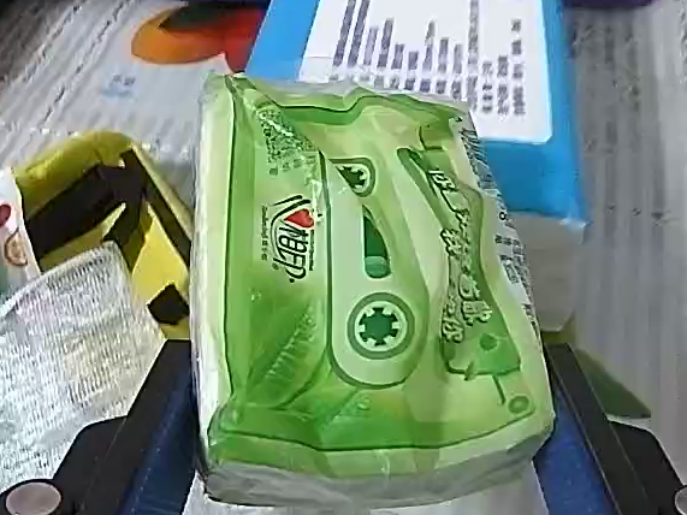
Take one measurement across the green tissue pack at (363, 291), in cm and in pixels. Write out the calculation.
Physical size ≈ 5.1 cm
Edge pixels: (193, 291), (528, 291)
Size in the image = 528 - 193 = 335 px
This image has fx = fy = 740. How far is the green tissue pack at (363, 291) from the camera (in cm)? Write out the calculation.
Distance = focal length · physical size / size in the image = 740 · 5.1 / 335 = 11.3 cm
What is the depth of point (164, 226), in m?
0.208
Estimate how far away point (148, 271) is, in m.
0.200
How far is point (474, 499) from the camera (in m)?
0.167
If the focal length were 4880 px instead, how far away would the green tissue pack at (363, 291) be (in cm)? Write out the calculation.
Distance = focal length · physical size / size in the image = 4880 · 5.1 / 335 = 74.3 cm
